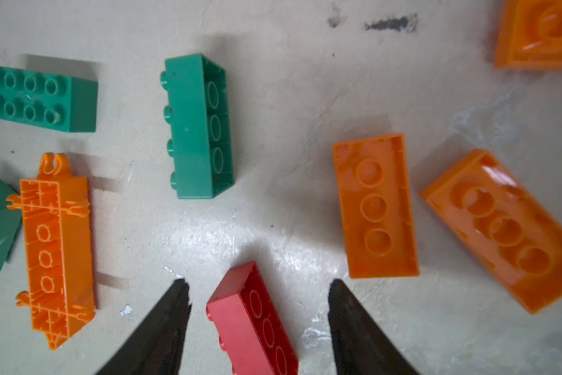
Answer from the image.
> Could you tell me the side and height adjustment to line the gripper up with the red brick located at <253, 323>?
Move 1 millimetre left and 34 millimetres down.
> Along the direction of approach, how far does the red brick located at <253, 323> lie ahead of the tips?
About 13 millimetres, forward only.
